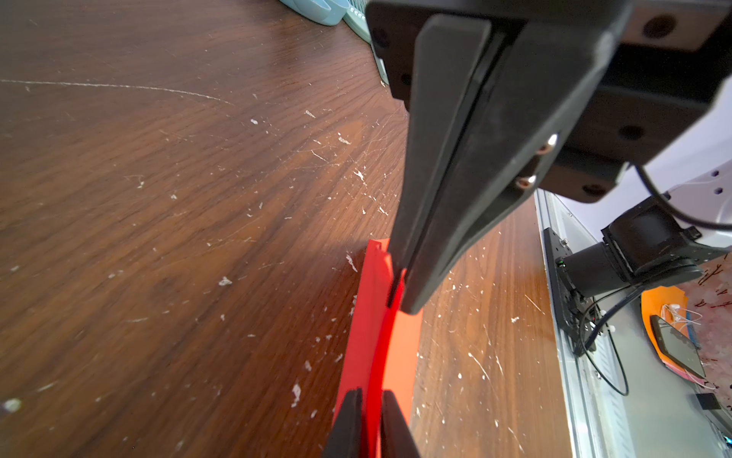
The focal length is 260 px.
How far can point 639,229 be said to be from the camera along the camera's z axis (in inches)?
12.40

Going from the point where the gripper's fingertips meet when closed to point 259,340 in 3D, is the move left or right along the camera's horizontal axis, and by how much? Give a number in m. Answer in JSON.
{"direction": "left", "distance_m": 0.053}

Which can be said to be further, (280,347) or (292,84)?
(292,84)

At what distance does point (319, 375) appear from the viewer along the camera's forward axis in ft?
0.448

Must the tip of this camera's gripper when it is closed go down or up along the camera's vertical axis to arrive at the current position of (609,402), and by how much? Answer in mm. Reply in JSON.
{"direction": "down", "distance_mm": 123}

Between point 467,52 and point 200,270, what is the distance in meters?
0.137

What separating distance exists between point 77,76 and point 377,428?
0.694ft

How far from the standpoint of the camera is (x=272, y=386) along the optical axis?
0.123 metres

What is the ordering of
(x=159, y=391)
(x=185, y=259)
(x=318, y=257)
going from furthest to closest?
(x=318, y=257) → (x=185, y=259) → (x=159, y=391)

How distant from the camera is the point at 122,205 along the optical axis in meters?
0.121

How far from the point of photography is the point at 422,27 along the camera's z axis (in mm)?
83

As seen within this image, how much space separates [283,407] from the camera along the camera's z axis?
12.1 cm

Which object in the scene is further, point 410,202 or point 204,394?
point 204,394

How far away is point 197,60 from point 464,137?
208 mm

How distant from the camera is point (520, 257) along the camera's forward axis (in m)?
0.347

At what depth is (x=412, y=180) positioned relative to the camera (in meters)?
0.078

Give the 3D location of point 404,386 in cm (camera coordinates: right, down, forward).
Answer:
(2.2, 7.6, 15.2)

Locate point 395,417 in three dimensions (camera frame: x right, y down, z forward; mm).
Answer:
(9, 48, 79)

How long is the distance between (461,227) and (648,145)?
0.071m

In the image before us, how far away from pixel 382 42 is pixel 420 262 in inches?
3.08

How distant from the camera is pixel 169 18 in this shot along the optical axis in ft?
0.606

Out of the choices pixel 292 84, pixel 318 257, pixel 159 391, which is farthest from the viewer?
pixel 292 84

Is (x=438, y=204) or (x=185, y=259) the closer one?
(x=438, y=204)

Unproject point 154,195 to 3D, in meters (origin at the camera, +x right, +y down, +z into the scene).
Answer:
(-0.108, -0.025, 0.130)

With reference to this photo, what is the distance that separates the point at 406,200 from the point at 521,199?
0.124ft

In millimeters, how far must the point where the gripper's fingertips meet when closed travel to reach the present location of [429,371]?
97

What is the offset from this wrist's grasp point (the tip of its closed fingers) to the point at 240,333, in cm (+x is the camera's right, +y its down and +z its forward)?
(-6.1, -1.2, 2.9)
